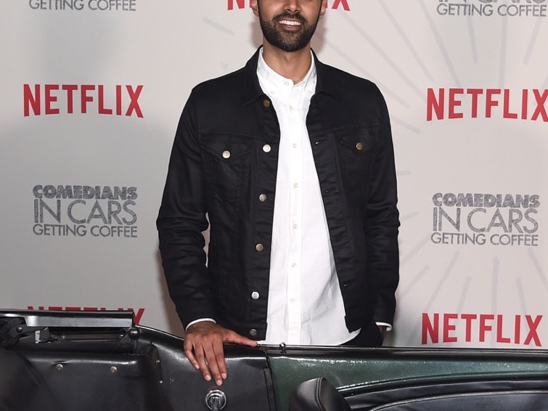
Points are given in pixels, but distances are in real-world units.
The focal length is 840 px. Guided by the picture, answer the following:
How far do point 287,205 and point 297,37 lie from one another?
1.62ft

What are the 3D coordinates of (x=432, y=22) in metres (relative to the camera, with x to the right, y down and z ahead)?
(0.69, -0.79, 3.63)

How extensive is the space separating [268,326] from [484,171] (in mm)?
1556

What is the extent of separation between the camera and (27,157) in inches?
150

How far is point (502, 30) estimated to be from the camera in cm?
361

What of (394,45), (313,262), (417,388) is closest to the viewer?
(417,388)

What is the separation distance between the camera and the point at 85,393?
6.46ft

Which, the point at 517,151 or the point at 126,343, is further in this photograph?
the point at 517,151

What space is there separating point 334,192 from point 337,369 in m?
0.66

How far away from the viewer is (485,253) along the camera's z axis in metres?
3.71

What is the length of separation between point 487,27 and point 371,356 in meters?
2.07

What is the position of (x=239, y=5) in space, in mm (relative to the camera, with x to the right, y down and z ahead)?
(-146, -865, 3666)

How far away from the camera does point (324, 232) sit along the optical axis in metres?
2.52

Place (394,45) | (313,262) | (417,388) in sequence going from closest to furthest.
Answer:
(417,388) < (313,262) < (394,45)

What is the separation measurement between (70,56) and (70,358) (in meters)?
2.10

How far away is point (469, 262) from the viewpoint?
3.72 metres

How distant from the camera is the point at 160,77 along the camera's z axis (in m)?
3.72

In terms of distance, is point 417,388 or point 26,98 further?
point 26,98

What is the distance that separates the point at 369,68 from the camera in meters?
3.66

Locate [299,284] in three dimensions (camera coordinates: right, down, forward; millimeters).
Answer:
(76, 235, 2505)

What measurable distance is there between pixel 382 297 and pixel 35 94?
1.99m

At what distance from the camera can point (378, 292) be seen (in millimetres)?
2578

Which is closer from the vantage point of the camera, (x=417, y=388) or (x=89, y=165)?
(x=417, y=388)
